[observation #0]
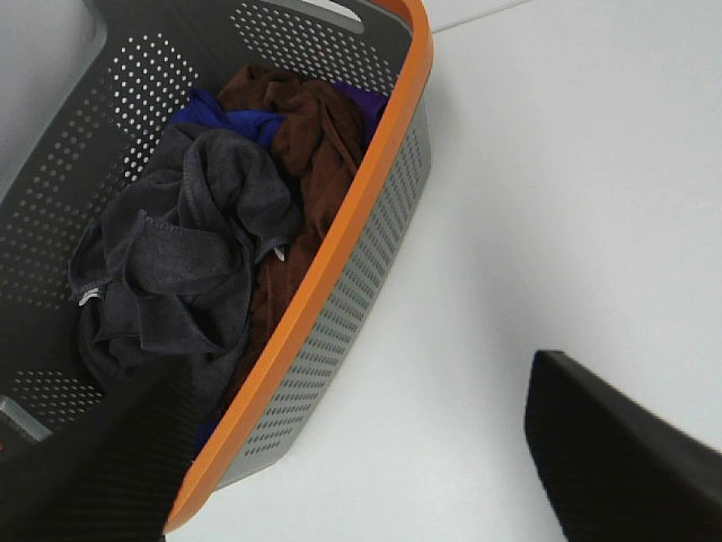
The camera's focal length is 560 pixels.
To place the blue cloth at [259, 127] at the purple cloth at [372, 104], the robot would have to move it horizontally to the right in the image.
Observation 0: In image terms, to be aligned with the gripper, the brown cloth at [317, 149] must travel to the right.
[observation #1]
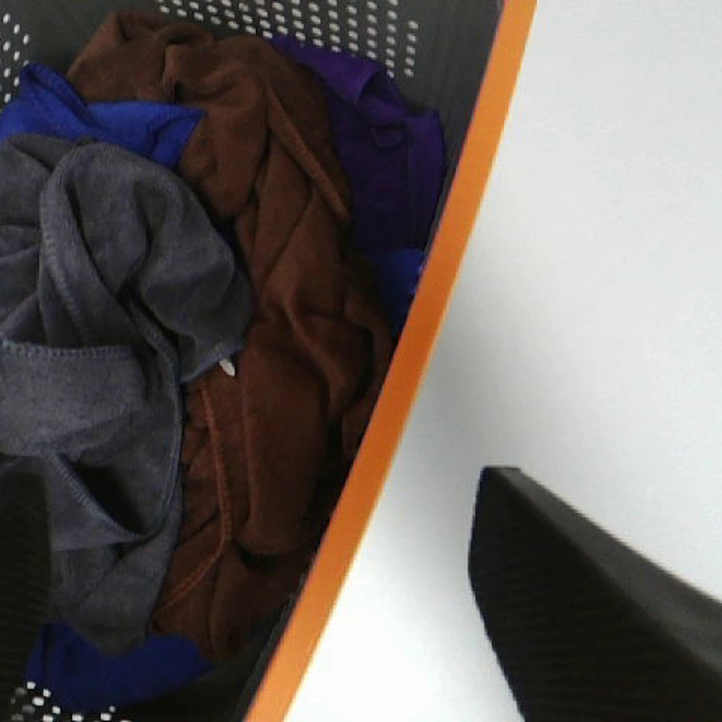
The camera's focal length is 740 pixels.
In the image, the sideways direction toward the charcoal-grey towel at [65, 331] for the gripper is left.
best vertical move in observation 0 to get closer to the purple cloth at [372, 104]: up
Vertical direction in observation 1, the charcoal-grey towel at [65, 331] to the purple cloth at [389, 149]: up.
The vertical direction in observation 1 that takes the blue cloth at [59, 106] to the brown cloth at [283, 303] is down.
